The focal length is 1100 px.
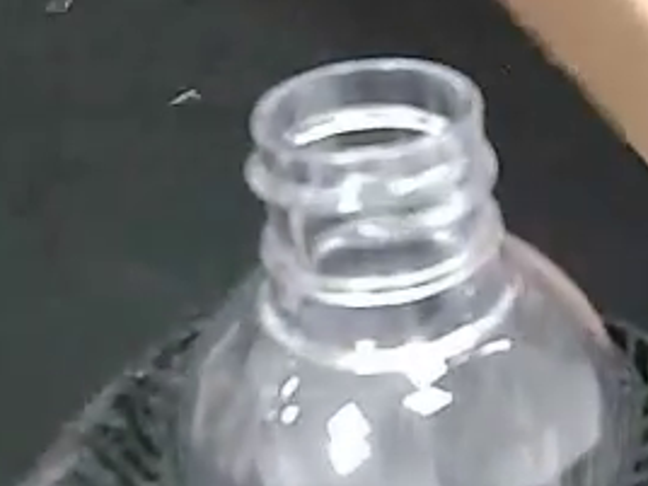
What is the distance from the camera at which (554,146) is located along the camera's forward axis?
0.216 meters

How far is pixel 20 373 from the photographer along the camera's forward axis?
0.210 meters

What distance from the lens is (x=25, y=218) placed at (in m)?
0.210

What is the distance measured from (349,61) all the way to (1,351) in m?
0.083

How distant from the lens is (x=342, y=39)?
0.214 meters

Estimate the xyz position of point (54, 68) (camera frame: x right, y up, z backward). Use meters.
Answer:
(-0.050, 0.032, -0.211)

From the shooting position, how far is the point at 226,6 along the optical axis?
0.213m

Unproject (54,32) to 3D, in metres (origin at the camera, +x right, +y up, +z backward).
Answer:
(-0.050, 0.039, -0.211)

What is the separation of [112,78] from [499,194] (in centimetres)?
7.7

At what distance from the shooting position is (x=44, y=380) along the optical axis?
8.25 inches

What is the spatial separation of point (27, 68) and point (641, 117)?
0.375ft

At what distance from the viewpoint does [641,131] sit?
0.674 feet

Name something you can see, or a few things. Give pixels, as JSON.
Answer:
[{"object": "uncapped clear bottle", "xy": [385, 460]}]

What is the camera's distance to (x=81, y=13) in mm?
212
